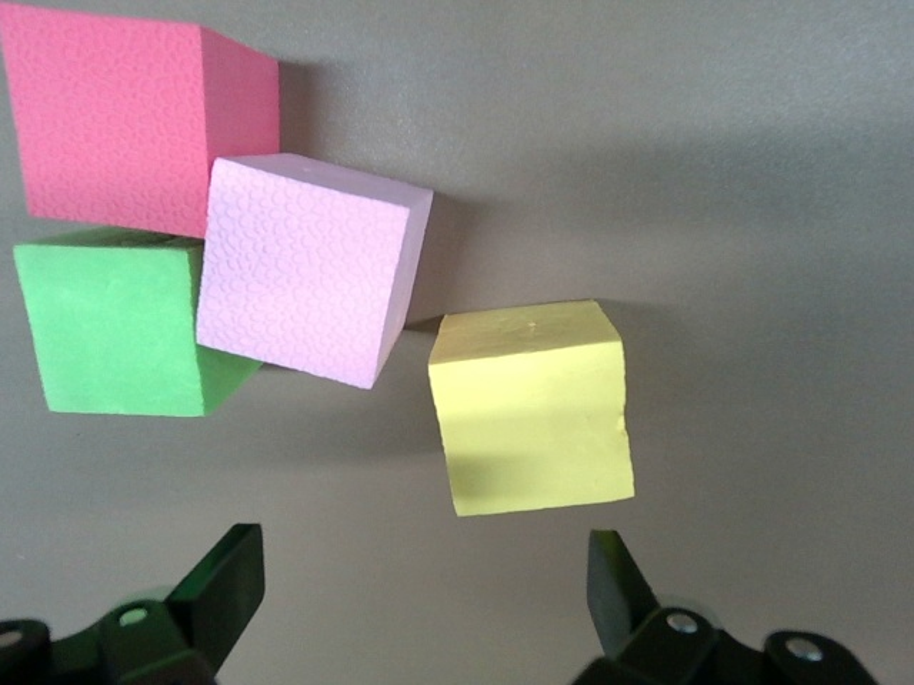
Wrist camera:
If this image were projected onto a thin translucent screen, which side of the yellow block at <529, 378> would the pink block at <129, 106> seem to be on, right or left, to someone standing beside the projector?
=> left
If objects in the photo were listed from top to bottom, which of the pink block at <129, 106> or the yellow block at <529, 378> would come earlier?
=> the pink block
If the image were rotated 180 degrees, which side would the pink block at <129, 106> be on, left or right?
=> right
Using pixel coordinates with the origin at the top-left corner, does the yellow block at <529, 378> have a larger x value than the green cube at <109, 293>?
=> yes
